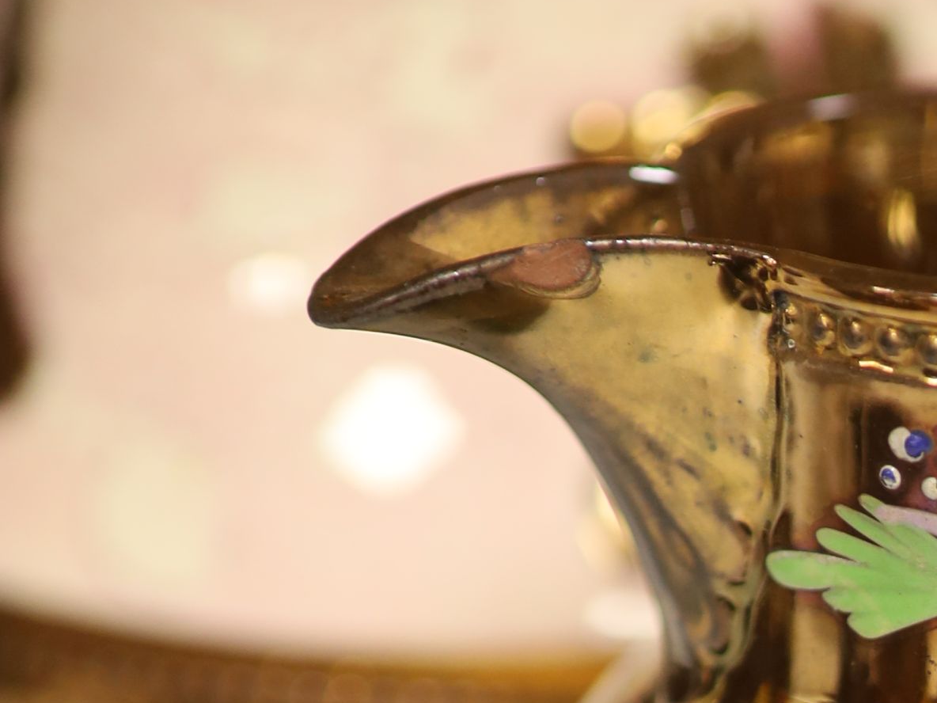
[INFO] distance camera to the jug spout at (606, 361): 44.1 cm
